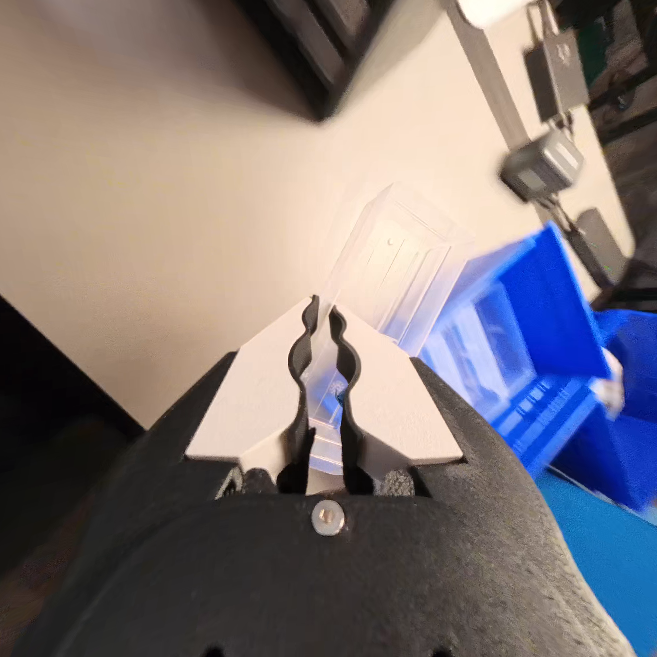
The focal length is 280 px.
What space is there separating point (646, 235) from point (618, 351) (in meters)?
2.438

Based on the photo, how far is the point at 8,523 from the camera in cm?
29.8

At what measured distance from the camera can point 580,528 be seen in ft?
1.489

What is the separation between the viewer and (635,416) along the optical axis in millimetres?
590

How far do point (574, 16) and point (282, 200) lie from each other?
7.054 feet

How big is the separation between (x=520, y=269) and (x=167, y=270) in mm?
390

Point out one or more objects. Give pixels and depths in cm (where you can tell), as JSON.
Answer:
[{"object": "clear drawer", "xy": [394, 256]}, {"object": "blue bin", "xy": [533, 320], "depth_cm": 36.0}]

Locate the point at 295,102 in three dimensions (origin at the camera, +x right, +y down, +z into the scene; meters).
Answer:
(-0.035, -0.238, 0.291)

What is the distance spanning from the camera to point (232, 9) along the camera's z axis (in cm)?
26.7

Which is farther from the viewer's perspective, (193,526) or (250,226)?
(250,226)

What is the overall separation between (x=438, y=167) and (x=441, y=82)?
0.105m

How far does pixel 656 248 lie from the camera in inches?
81.66

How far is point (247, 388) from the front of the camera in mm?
82

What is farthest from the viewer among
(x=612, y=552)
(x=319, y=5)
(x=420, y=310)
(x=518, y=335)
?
(x=612, y=552)

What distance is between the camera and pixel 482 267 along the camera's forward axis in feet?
0.976

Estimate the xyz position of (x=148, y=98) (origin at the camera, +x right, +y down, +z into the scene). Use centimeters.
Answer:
(-16.2, -20.7, 24.7)

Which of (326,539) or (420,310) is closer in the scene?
(326,539)

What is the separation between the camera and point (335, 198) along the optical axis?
311 millimetres
